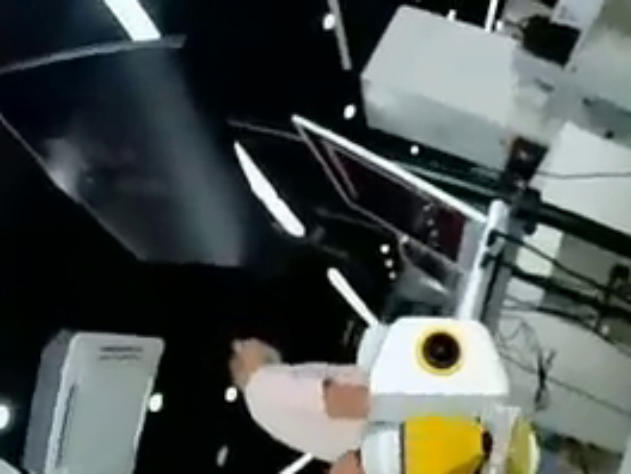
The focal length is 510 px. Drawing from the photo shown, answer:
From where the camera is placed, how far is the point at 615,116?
3536 mm

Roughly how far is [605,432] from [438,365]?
67.74 inches

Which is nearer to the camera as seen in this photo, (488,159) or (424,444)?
(424,444)

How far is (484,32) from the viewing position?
4.513 m

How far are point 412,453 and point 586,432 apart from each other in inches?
70.02

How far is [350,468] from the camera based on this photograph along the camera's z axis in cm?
26.4

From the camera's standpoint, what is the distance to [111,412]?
2592 mm

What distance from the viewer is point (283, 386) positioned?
1488mm

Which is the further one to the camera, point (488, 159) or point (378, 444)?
point (488, 159)

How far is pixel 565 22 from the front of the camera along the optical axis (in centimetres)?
302.9

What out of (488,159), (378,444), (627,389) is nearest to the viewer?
(378,444)

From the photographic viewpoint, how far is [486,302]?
0.473m

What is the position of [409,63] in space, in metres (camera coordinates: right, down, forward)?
(0.805, -1.711, 4.714)

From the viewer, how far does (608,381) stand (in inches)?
61.33

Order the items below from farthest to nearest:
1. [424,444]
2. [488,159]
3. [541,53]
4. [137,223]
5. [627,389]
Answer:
[488,159] → [541,53] → [627,389] → [137,223] → [424,444]

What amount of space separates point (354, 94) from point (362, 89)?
0.090 m

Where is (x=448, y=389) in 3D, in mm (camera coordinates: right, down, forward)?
(69, 80, 252)

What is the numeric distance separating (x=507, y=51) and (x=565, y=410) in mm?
3832

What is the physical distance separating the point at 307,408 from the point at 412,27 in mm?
4338

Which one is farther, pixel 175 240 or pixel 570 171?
pixel 570 171

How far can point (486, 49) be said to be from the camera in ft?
14.688

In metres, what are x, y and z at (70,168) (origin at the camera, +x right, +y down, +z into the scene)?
(-0.388, -0.121, 0.719)

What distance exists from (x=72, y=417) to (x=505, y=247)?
2479mm
